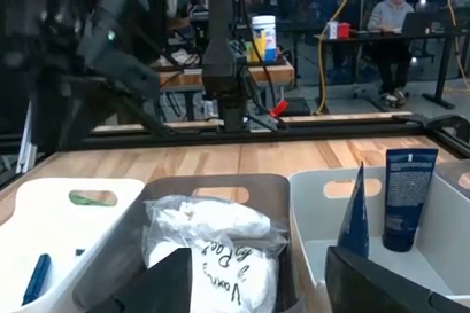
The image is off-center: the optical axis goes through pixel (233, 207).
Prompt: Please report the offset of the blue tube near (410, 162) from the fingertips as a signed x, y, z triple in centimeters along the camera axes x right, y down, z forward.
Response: (15.2, -5.7, 22.9)

